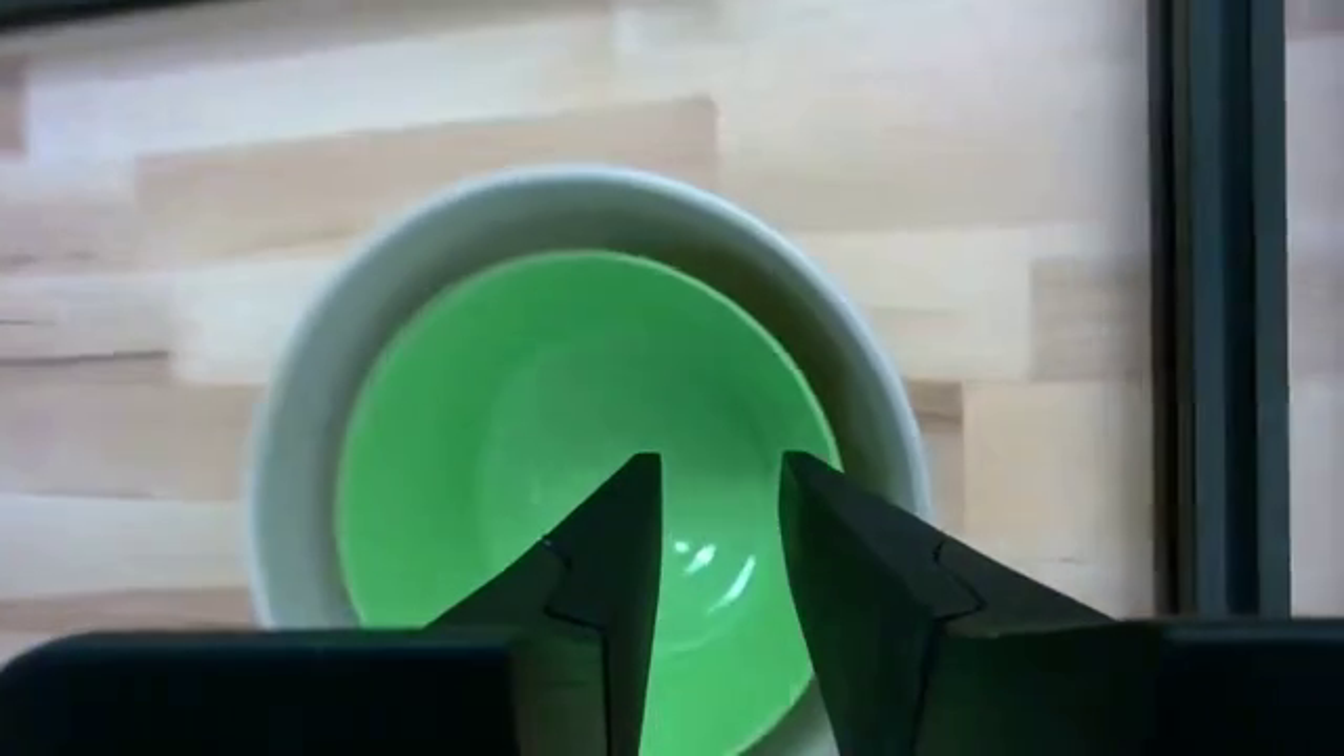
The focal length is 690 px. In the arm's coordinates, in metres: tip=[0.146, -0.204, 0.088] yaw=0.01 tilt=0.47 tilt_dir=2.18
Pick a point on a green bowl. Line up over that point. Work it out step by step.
Green bowl: pixel (580, 360)
Where the gripper would land: (797, 443)
Offset right in the picture ≈ -0.058 m
Offset up in the picture ≈ 0.025 m
Picture right, in the arm's axes = (cos(yaw), sin(yaw)) = (cos(0.01), sin(0.01)) = (1.000, 0.010)
Picture up, in the arm's axes = (-sin(yaw), cos(yaw)) = (-0.010, 1.000)
Move = offset right × picture right + offset up × picture up = -0.058 × (1.000, 0.010) + 0.025 × (-0.010, 1.000) = (-0.058, 0.024) m
New position = tip + move = (0.146, -0.204) + (-0.058, 0.024) = (0.088, -0.180) m
Length of the move = √((-0.058)² + 0.024²) = 0.063 m
Lined up before moving (within 0.02 m)? 0.063 ≥ 0.02, so no
